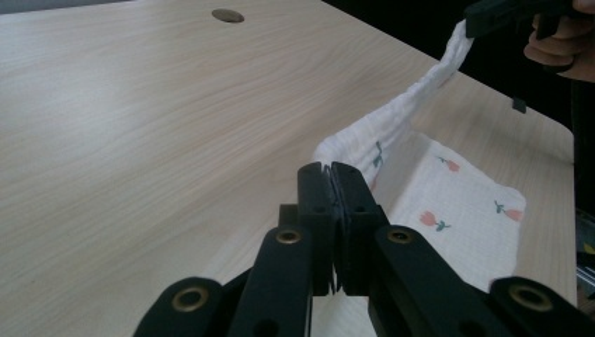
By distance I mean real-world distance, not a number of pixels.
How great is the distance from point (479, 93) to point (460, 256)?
1.162 feet

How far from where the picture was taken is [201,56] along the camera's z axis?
36.1 cm

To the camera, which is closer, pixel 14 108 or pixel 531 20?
pixel 14 108

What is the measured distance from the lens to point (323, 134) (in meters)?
0.31

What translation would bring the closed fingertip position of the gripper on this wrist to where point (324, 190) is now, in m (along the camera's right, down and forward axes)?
(-0.002, 0.000, -0.023)

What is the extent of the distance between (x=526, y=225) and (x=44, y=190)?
0.41m

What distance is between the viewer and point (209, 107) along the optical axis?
301 mm

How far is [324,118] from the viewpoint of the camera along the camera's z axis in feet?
1.09

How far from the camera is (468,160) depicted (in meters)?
0.35

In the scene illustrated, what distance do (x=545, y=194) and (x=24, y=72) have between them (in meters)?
0.54

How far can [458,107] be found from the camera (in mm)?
436

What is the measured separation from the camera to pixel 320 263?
3.05 inches

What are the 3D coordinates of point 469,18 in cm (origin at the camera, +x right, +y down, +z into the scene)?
(15.2, -13.0, 26.3)

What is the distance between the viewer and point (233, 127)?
290 millimetres

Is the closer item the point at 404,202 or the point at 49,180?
the point at 49,180

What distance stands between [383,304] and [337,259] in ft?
0.06

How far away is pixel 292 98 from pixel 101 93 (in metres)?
0.19

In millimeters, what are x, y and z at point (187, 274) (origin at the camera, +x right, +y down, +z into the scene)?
(-67, 66, 187)

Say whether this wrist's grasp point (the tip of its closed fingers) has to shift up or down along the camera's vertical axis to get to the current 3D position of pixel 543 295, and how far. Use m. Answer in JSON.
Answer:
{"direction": "down", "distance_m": 0.017}

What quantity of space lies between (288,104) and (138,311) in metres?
0.24

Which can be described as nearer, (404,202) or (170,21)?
(404,202)

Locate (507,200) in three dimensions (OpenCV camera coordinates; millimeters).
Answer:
(220, 33, 314)

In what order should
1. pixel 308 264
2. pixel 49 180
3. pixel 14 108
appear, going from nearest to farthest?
pixel 308 264 → pixel 49 180 → pixel 14 108

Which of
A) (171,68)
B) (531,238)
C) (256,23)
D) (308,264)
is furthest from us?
(256,23)

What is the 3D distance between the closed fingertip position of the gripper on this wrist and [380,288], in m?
0.05

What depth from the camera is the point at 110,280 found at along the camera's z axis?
175mm

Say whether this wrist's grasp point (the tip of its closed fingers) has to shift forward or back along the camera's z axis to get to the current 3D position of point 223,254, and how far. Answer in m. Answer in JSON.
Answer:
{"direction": "forward", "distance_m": 0.088}
